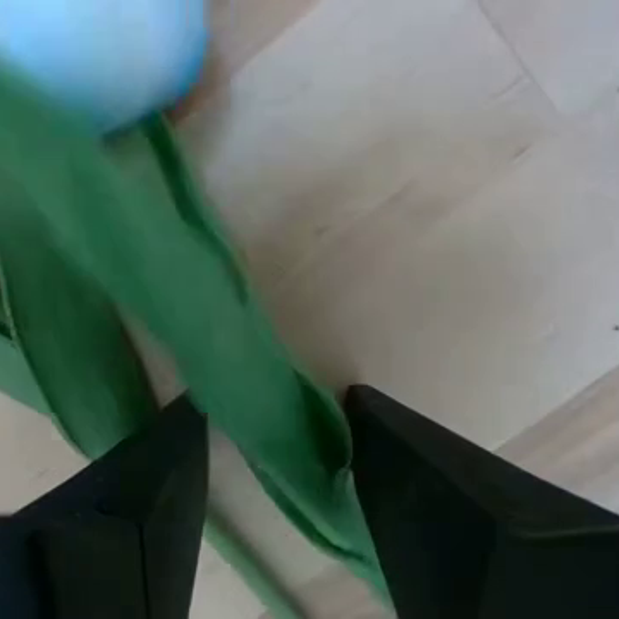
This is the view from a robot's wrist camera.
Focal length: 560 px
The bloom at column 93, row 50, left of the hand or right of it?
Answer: Left.
